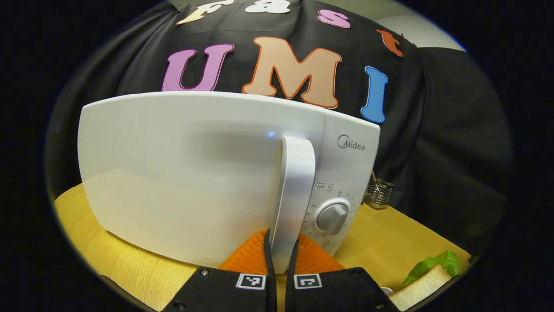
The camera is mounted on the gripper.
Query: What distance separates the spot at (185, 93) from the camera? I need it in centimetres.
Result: Roughly 9.5 cm.
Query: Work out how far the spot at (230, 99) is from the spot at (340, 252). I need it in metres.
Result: roughly 0.312 m
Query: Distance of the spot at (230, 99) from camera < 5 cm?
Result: nope
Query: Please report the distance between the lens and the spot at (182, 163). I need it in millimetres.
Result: 103 mm, roughly.
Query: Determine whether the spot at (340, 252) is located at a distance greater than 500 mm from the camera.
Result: nope
